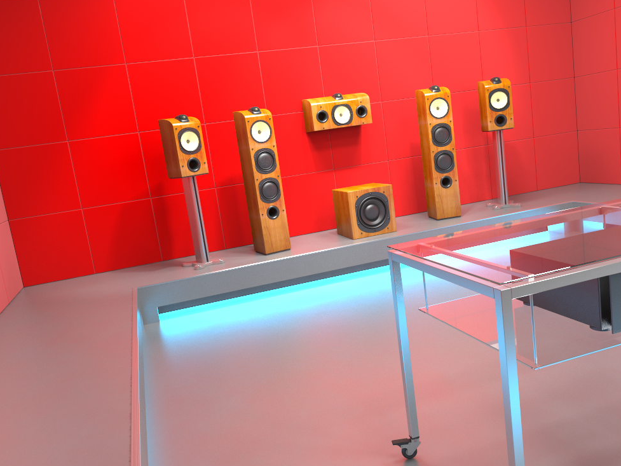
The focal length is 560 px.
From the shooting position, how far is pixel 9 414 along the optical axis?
1926 millimetres

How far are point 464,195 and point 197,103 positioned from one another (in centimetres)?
249

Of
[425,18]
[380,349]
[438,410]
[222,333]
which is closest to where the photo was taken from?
[438,410]

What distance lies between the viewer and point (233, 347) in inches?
118

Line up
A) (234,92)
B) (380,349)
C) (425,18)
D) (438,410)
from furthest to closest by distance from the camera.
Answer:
(425,18) > (234,92) > (380,349) > (438,410)

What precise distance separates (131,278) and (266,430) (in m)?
2.16

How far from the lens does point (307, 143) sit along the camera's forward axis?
4631mm

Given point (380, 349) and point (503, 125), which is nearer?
point (380, 349)

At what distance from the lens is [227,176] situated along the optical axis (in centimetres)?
447

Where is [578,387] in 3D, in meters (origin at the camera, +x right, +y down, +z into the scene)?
(0.99, 0.57, 2.08)

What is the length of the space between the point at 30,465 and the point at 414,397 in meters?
1.12

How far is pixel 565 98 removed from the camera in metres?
5.33

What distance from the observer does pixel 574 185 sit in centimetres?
533

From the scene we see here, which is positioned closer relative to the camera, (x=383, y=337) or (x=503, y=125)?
(x=383, y=337)

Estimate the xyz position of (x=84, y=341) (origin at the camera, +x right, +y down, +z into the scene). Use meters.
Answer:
(-1.06, 0.51, 2.64)

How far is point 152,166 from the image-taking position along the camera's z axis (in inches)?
169

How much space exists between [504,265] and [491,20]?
4.35 m

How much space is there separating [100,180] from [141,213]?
1.25ft

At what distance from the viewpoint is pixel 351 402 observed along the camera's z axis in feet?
7.23

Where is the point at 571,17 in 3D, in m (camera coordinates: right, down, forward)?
(2.42, -2.00, 5.25)

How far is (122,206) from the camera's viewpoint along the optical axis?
4.26 meters

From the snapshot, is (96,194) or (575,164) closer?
(96,194)

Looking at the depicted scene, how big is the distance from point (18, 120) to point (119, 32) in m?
0.95
